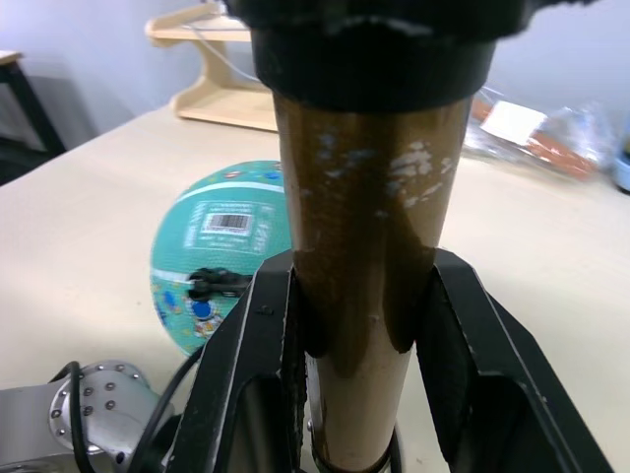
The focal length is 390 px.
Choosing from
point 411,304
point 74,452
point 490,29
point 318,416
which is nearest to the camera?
point 490,29

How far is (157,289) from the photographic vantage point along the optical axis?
25.9cm

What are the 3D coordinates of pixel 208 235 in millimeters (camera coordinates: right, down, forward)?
(-67, 0, 240)

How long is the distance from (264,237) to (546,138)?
17.35 inches

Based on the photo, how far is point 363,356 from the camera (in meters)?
0.077

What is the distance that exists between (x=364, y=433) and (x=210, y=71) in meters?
0.807

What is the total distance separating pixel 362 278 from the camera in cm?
6.4

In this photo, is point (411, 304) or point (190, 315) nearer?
point (411, 304)

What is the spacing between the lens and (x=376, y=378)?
0.083m

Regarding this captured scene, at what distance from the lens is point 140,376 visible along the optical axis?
0.256 meters

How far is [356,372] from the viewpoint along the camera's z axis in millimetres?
81

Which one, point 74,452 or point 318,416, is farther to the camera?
point 74,452

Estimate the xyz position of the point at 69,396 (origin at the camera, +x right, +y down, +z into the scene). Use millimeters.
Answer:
(-150, 99, 230)

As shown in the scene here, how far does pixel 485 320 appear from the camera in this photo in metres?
0.062

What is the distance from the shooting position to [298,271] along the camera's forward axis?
71 mm

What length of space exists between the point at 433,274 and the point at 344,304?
0.066ft

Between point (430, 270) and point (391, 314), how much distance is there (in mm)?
11

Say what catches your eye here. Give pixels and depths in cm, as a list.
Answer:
- brass cylinder (358, 227): 5.7 cm
